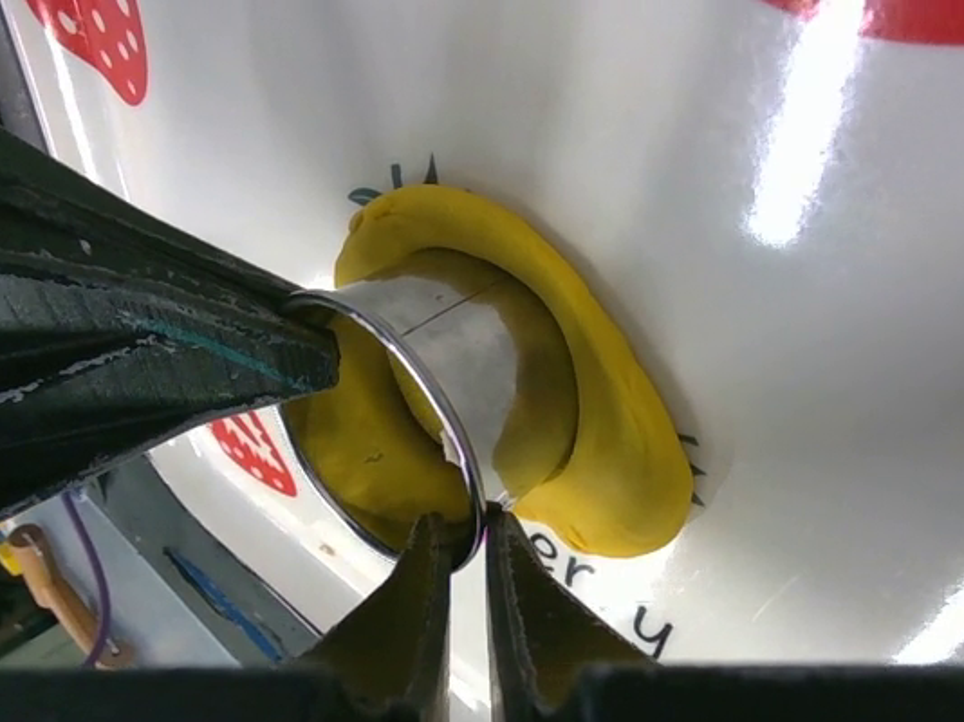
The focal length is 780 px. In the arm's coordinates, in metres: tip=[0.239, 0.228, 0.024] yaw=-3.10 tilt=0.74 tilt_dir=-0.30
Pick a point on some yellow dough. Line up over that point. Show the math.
Yellow dough: at (612, 504)
Where the gripper would land: (530, 482)
Offset right in the picture ≈ 0.020 m
Offset up in the picture ≈ 0.007 m (measured in the arm's xy plane; from this camera angle, the point appears below the landing spot)
Picture right, in the arm's axes = (cos(yaw), sin(yaw)) = (cos(-3.10), sin(-3.10)) = (-0.999, -0.042)
Picture up, in the arm's axes = (-sin(yaw), cos(yaw)) = (0.042, -0.999)
Move = offset right · picture right + offset up · picture up = 0.020 · (-0.999, -0.042) + 0.007 · (0.042, -0.999) = (-0.020, -0.008) m
Target = tip + move = (0.239, 0.228) + (-0.020, -0.008) = (0.219, 0.220) m
Length of the move = √((-0.020)² + (-0.008)²) = 0.022 m
Already lined up (within 0.02 m)? 0.022 ≥ 0.02, so no
